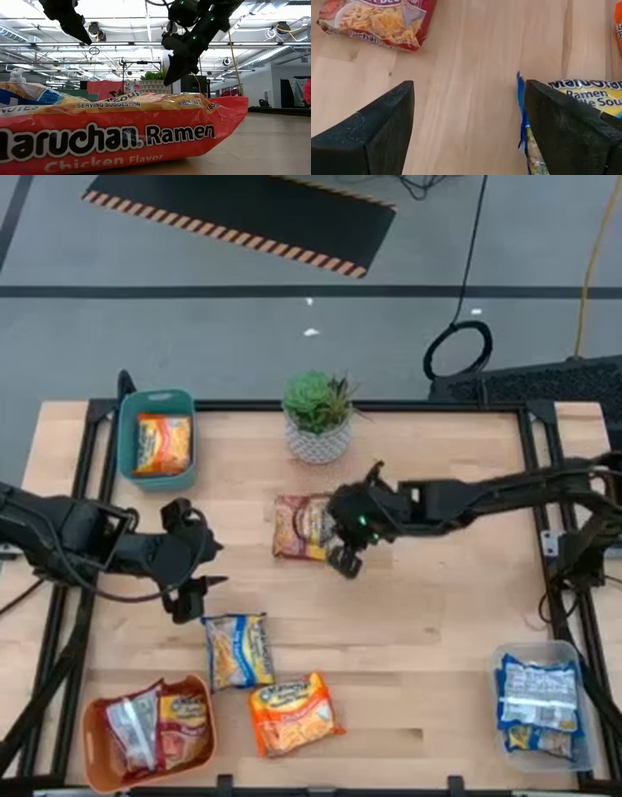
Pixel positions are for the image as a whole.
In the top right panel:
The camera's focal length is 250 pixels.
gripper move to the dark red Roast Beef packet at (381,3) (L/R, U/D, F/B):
8.5cm left / 0.9cm up / 18.6cm forward
